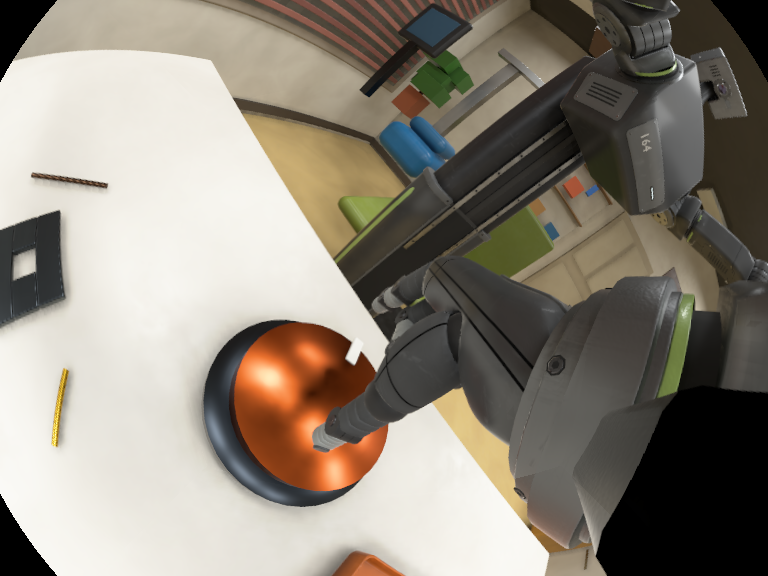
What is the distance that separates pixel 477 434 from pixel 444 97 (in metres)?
2.949

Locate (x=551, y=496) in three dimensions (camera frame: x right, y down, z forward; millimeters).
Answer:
(27, 34, 27)

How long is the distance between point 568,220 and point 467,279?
3.183 m

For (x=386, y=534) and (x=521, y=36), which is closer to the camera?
(x=386, y=534)

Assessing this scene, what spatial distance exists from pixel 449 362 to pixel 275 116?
2.696m

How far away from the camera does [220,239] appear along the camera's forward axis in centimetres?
24.9

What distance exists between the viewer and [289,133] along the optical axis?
6.600 ft

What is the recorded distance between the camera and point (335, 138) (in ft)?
8.720

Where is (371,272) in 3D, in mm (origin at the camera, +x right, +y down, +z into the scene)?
(-32, -39, 661)

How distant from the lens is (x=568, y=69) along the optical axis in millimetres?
301

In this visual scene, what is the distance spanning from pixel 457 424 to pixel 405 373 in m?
1.788

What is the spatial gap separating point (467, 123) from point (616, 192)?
3040 millimetres

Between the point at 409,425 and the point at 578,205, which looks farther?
the point at 578,205

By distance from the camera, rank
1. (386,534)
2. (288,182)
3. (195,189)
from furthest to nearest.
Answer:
(288,182)
(195,189)
(386,534)

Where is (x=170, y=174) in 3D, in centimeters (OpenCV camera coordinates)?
(-26.4, -14.1, 22.7)

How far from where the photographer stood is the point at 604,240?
220.6 centimetres

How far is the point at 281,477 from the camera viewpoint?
5.19 inches

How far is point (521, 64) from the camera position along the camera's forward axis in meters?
1.106

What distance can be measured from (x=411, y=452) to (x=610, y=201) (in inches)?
125.44

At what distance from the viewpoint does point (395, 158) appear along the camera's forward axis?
5.279 feet

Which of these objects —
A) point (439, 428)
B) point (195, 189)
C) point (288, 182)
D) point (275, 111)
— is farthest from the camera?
point (275, 111)

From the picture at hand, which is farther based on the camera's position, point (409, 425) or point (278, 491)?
point (409, 425)

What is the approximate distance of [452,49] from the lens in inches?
84.66
